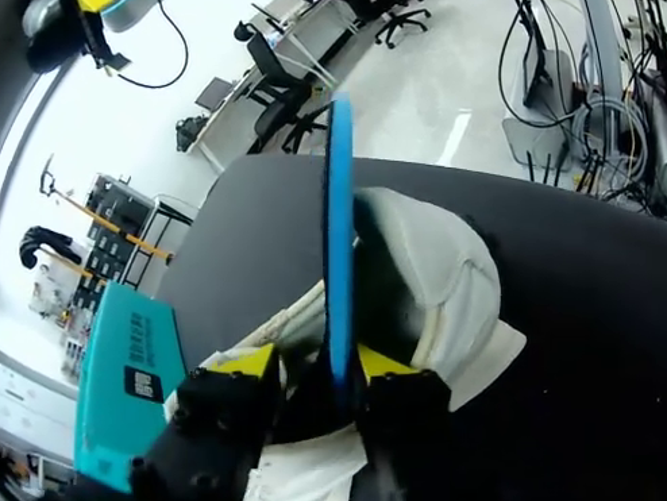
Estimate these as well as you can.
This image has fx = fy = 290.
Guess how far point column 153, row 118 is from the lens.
about 225.7 cm
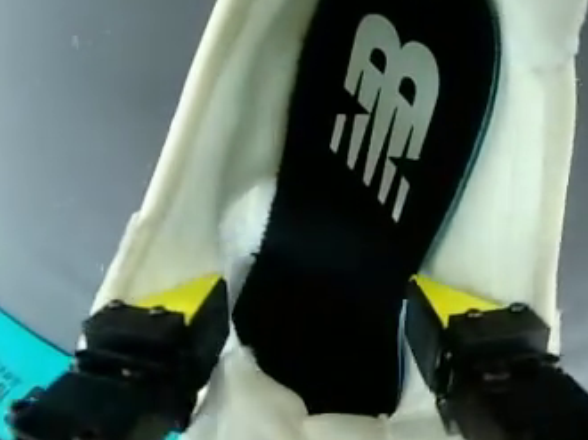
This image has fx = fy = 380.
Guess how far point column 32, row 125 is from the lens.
about 20.0 cm
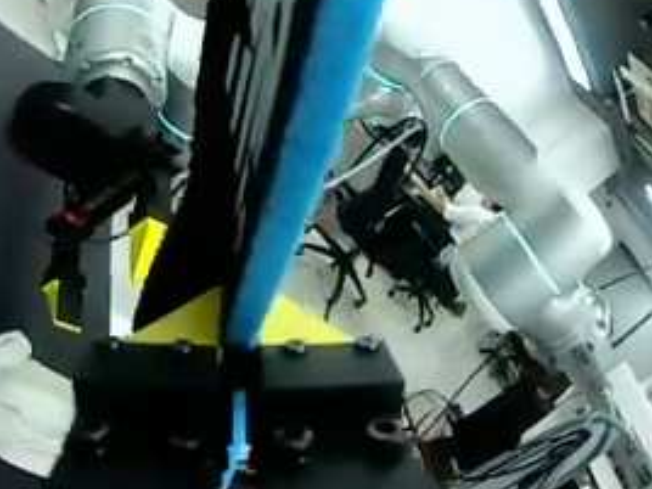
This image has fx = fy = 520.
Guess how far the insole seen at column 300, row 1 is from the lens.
about 6.0 cm
